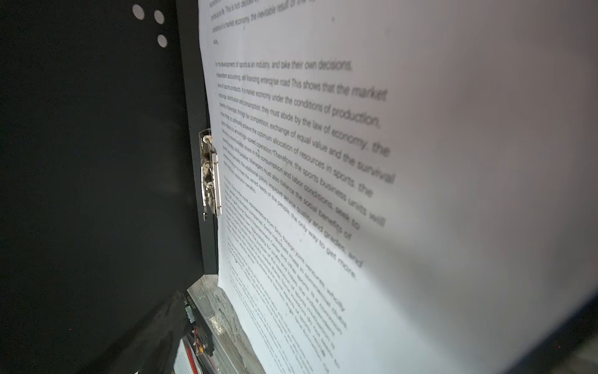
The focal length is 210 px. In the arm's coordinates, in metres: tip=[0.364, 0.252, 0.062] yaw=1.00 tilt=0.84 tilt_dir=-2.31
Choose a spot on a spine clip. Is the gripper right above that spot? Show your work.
Spine clip: pixel (210, 175)
Spot straight below the gripper: (334, 260)
Error right in the picture ≈ -0.147 m
Error up in the picture ≈ 0.015 m
Picture right, in the arm's axes = (cos(yaw), sin(yaw)) = (cos(1.00), sin(1.00)) = (0.540, 0.841)
Picture up, in the arm's axes = (-sin(yaw), cos(yaw)) = (-0.841, 0.540)
Move = error right × picture right + error up × picture up = -0.147 × (0.540, 0.841) + 0.015 × (-0.841, 0.540) = (-0.092, -0.116) m
Goal = tip + move = (0.364, 0.252) + (-0.092, -0.116) = (0.272, 0.136) m
Length of the move = √((-0.092)² + (-0.116)²) = 0.148 m
Lined up (within 0.02 m)? 0.148 ≥ 0.02, so no
